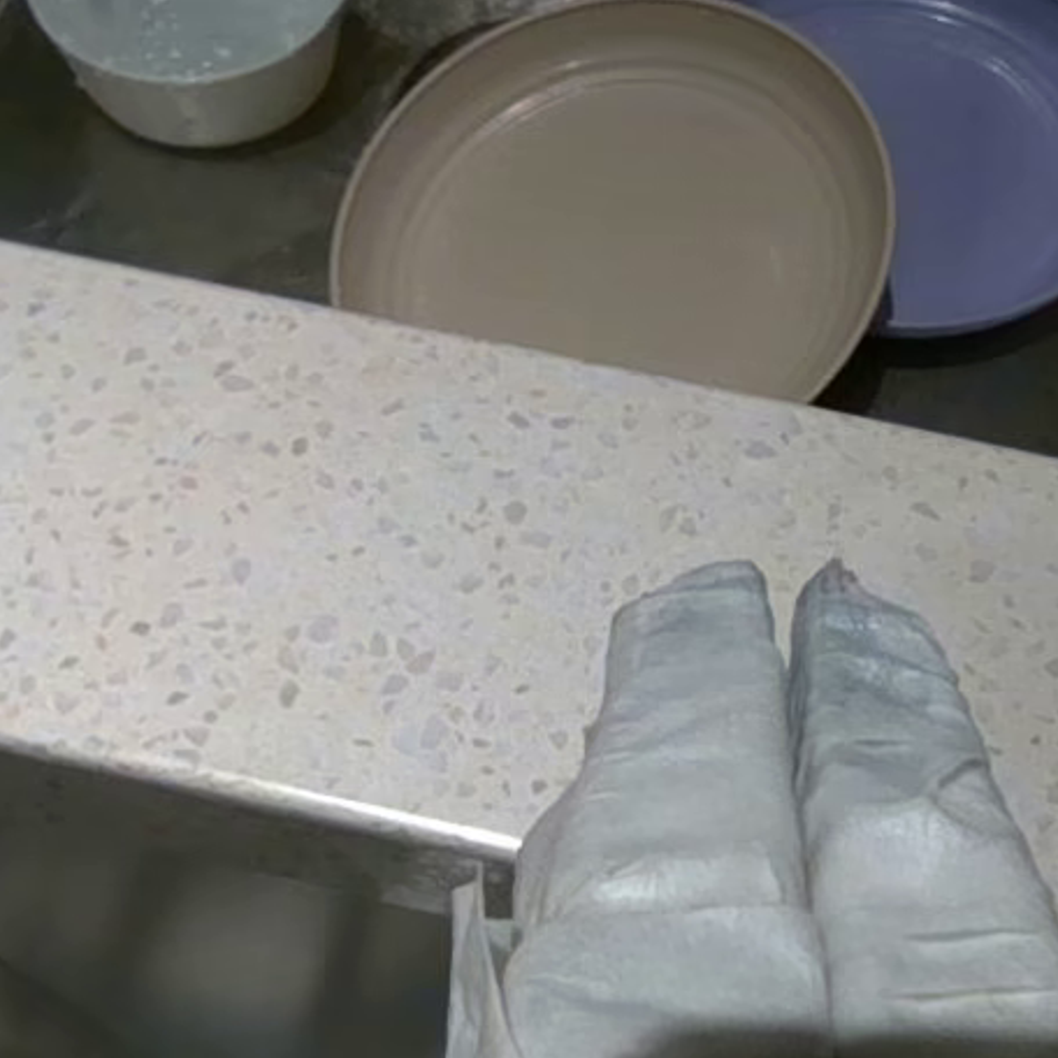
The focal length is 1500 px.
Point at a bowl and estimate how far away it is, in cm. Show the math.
Pixel: (193, 1)
Opposite edges: (31, 12), (346, 12)
Size in pixels = 346 - 31 = 315 px
True size ~ 11.3 cm
Distance = focal length * true size / size in pixels = 1500 * 11.3 / 315 = 53.8 cm
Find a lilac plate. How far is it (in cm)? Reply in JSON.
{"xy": [1019, 131], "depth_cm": 55.5}
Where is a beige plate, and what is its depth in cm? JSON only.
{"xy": [611, 191], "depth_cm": 51.9}
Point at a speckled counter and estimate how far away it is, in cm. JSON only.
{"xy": [63, 504], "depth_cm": 25.5}
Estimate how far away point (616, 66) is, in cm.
53.1
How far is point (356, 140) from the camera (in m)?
0.572
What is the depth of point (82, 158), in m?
0.562
